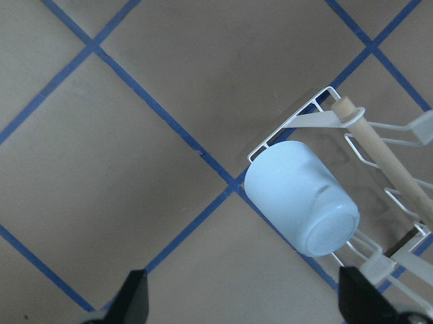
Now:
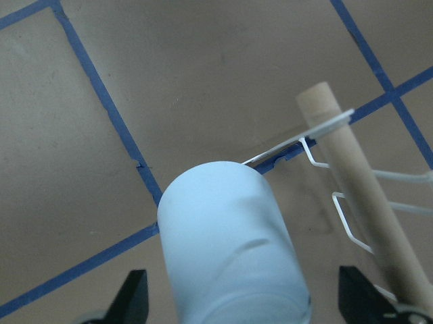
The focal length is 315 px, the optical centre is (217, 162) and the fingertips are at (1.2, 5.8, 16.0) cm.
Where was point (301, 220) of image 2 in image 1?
[326, 158]
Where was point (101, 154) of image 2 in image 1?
[171, 153]
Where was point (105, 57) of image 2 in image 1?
[151, 80]
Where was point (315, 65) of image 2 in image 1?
[309, 39]
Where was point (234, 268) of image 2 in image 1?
[317, 204]
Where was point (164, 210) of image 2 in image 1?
[253, 184]
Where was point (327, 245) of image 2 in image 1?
[347, 170]
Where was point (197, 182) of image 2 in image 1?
[271, 162]
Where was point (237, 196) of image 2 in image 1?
[300, 163]
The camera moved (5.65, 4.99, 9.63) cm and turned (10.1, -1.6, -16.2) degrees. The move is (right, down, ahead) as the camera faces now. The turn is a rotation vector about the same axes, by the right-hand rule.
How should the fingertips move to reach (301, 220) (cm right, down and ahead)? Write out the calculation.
Match in image 1: (326, 158)
Lens distortion: small
With the camera's turn undone = (326, 158) rotated by (-10.1, 1.6, 16.2) degrees = (327, 247)
Shift in y = 247 - 220 = 27 px
Pixels from centre = 247 - 162 = 85 px
Depth = (focal length * move down - pixels from centre * move ahead) / shift = (315 * 4.99 - 85 * 9.63) / 27 = (1571.85 - 818.55) / 27 = 753.3 / 27 = 27.9 cm
Right of the camera = (x - centre x) * depth / focal length = (301 - 217) * 27.9 / 315 = 7.4 cm
Down from the camera = (y - centre y) * depth / focal length = (220 - 162) * 27.9 / 315 = 5.1 cm
Offset = (right, down, depth) - fingertips = (7.4, 5.1, 27.9) - (1.2, 5.8, 16.0) = (6.2, -0.7, 11.9) cm
Between the fingers? no
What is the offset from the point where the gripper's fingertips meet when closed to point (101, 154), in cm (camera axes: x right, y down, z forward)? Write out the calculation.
Match in image 1: (171, 153)
Lens distortion: small
With the camera's turn undone = (171, 153) rotated by (-10.1, 1.6, 16.2) degrees = (176, 197)
Shift in x = 176 - 101 = 75 px
Pixels from centre = 176 - 217 = -41 px
Depth = (focal length * move right - pixels from centre * move ahead) / shift = (315 * 5.65 - (-41) * 9.63) / 75 = (1779.75 - (-394.83)) / 75 = 2174.58 / 75 = 29.0 cm
Right of the camera = (x - centre x) * depth / focal length = (101 - 217) * 29.0 / 315 = -10.7 cm
Down from the camera = (y - centre y) * depth / focal length = (154 - 162) * 29.0 / 315 = -0.7 cm
Offset = (right, down, depth) - fingertips = (-10.7, -0.7, 29.0) - (1.2, 5.8, 16.0) = (-11.9, -6.5, 13.0) cm
Between the fingers? no
